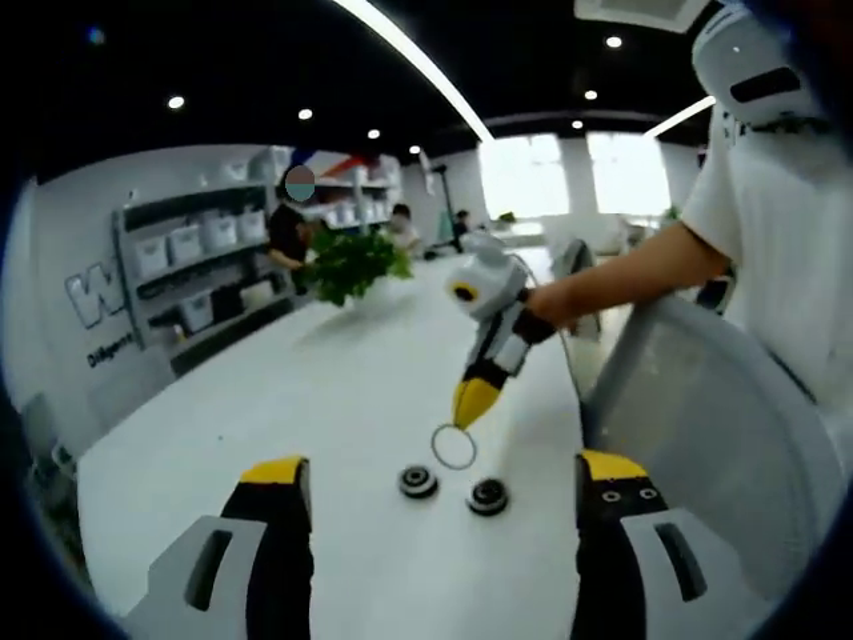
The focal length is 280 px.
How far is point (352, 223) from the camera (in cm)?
345.1
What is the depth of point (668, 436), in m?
0.184
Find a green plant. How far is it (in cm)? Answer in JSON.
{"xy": [351, 263], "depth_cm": 81.7}
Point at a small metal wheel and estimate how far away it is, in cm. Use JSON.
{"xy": [419, 483], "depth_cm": 27.3}
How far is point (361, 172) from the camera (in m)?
3.311
